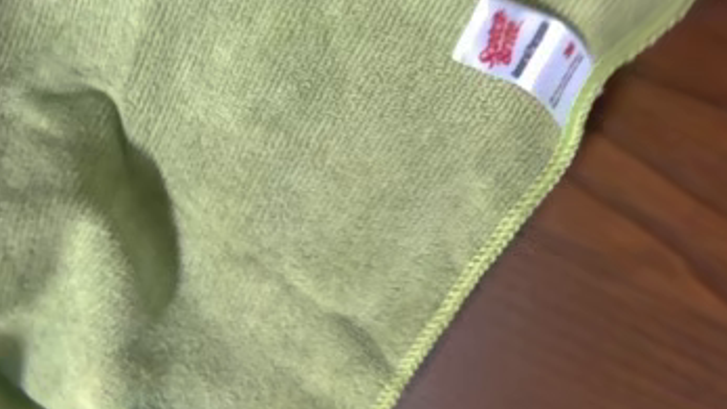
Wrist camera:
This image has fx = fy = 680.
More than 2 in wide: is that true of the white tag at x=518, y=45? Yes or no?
No.
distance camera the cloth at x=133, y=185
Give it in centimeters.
21.6 cm.
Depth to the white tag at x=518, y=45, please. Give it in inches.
7.1 in.
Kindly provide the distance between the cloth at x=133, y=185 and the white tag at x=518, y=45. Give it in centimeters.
12.3 cm.
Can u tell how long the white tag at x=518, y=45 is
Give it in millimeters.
34 mm.
